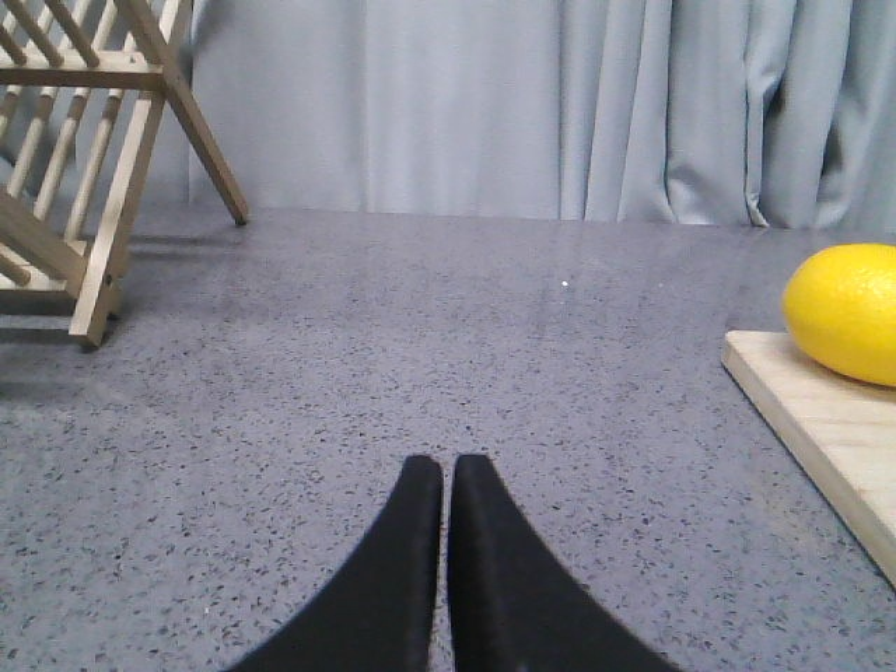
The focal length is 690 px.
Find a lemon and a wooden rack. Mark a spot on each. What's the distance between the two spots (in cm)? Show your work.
Lemon: at (843, 312), depth: about 31.3 cm
Wooden rack: at (129, 167), depth: about 42.2 cm
Offset across the image: about 38.1 cm
Depth offset = 42.2 - 31.3 = 10.9 cm
Straight-line distance = sqrt(offset across the image^2 + depth offset^2) = sqrt(38.1^2 + 10.9^2) = 39.6 cm
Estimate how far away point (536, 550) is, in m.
0.084
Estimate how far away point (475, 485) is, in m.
0.100
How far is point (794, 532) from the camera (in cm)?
25.8
